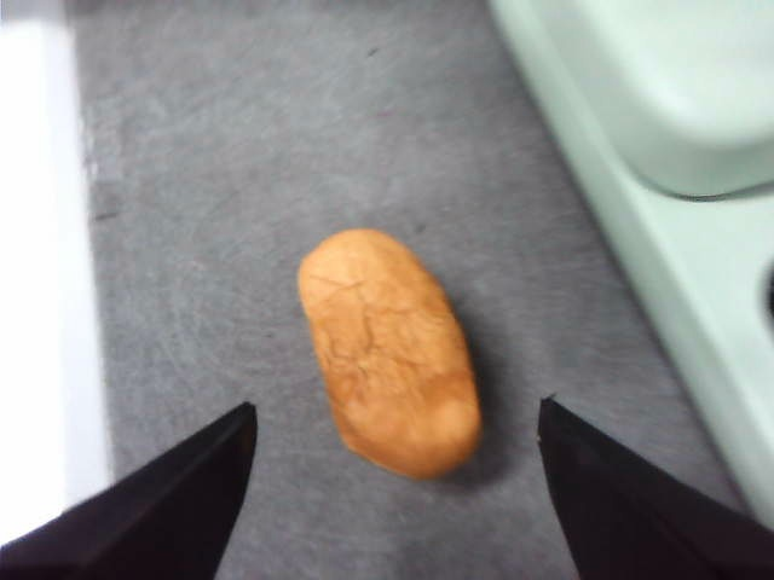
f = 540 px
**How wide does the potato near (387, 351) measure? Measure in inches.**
around 2.0 in

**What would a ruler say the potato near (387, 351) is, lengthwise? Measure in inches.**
around 3.5 in

